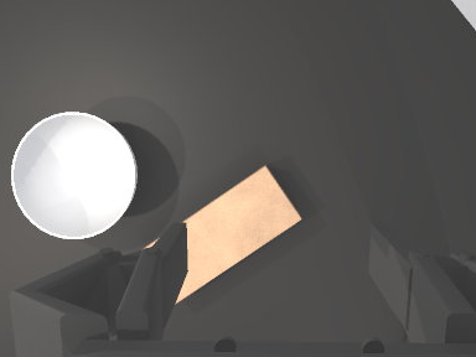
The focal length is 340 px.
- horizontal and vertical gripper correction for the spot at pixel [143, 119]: 17.0 cm left, 3.4 cm up
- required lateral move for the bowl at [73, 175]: Left
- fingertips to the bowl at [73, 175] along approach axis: 32.8 cm
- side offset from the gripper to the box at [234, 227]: 3.7 cm left
